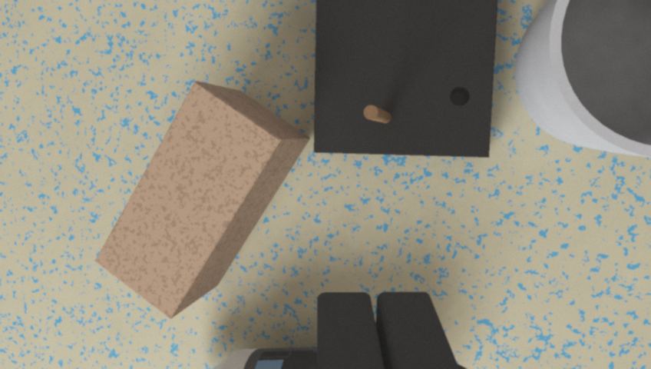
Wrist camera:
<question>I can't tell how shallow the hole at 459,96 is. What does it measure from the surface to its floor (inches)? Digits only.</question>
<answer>0.3</answer>
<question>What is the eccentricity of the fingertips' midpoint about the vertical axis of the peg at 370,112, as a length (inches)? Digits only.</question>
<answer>2.0</answer>
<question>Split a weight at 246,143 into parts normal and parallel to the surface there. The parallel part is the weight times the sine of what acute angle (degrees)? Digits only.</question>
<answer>0</answer>
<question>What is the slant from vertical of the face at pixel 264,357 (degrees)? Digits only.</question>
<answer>7</answer>
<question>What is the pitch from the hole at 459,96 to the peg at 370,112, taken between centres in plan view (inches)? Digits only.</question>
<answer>1.5</answer>
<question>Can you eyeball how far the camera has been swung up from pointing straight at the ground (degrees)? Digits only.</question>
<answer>14</answer>
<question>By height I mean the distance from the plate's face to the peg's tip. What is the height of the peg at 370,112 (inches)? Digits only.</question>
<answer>2.5</answer>
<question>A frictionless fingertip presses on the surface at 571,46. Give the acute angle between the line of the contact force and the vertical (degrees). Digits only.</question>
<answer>0</answer>
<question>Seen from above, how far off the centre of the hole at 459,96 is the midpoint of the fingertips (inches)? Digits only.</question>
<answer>2.5</answer>
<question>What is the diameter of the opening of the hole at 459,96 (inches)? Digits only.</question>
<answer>0.4</answer>
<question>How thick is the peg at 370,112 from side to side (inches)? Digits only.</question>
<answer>0.2</answer>
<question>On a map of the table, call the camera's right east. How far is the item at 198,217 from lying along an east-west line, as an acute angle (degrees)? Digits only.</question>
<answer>57</answer>
